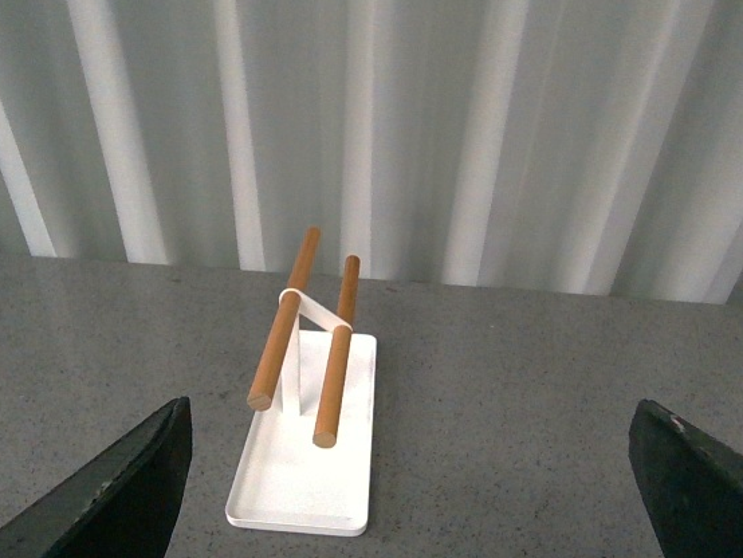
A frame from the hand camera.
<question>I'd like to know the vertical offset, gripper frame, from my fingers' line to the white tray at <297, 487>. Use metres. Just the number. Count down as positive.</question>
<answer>0.27</answer>
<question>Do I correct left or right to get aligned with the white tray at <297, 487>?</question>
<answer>left</answer>
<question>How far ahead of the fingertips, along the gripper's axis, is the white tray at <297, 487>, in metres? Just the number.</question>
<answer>0.22</answer>
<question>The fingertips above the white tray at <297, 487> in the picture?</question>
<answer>yes</answer>
